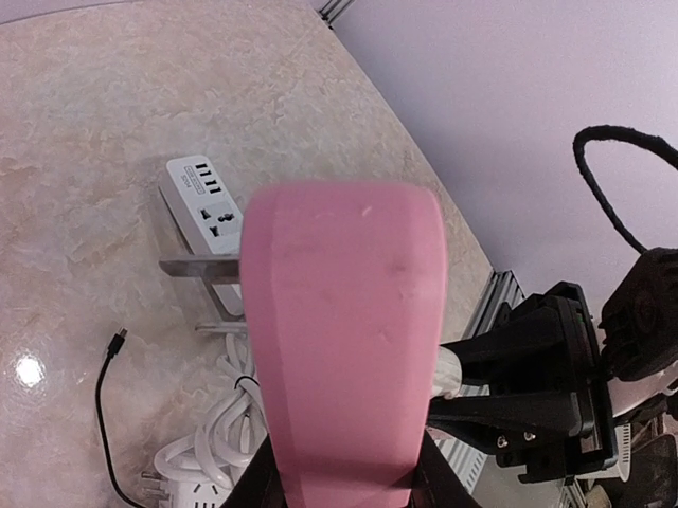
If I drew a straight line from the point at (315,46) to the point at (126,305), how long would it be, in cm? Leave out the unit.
57.2

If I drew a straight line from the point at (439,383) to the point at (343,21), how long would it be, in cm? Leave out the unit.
86.5

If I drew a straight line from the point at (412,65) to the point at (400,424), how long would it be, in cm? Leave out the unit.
80.9

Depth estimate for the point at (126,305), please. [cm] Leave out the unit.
28.2

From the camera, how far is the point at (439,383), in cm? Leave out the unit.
14.1

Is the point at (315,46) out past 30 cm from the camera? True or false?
true

